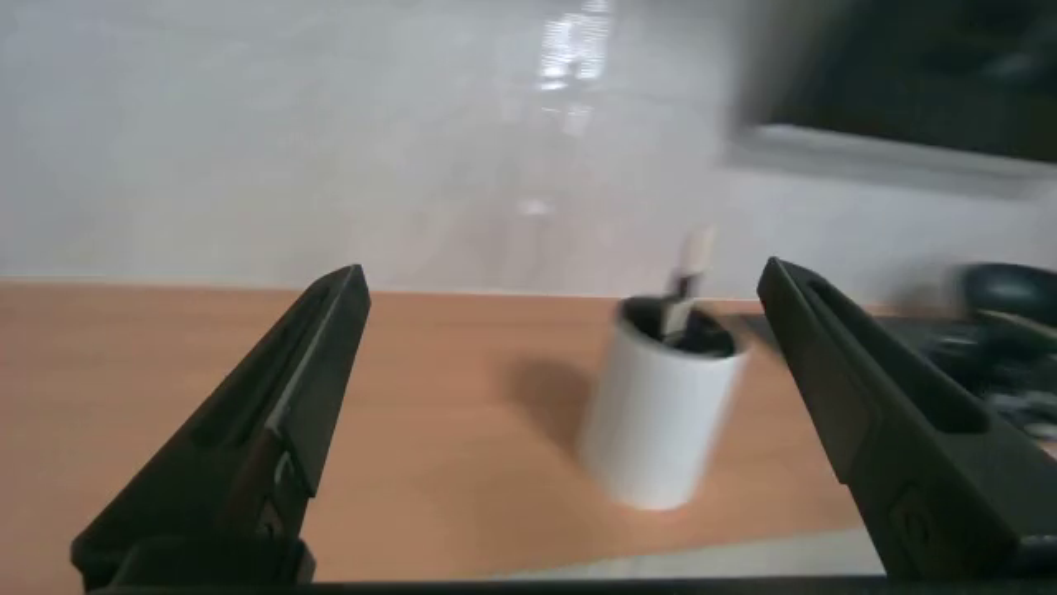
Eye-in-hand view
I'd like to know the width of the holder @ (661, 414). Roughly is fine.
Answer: About 5 inches.
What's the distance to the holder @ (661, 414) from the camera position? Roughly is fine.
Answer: About 22 inches.
